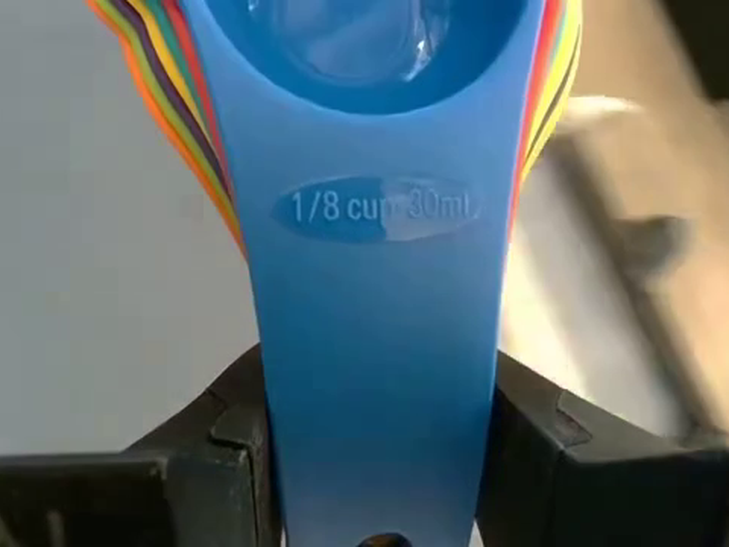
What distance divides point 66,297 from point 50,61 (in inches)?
4.56

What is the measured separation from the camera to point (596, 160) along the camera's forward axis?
1.247 ft

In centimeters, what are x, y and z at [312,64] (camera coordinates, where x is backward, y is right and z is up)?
(-6.5, -0.7, 2.7)

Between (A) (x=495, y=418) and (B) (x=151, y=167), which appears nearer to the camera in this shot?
(A) (x=495, y=418)

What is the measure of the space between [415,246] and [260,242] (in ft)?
0.068

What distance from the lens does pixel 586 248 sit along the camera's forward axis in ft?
1.219

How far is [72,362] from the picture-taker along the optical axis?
21.4cm

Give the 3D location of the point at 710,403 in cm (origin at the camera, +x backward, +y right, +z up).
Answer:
(-40.3, 27.0, -10.2)

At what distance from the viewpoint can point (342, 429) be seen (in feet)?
0.244

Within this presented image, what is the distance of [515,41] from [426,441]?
5.7 centimetres

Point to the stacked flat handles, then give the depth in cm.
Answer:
(374, 350), 7.1 cm

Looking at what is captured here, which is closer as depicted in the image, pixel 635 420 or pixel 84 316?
pixel 84 316

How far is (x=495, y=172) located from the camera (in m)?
0.066

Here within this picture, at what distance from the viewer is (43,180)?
221 millimetres

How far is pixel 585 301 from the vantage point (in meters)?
0.360

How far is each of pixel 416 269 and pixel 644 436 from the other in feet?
0.119

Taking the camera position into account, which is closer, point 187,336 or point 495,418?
point 495,418

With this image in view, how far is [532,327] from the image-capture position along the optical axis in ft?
1.092
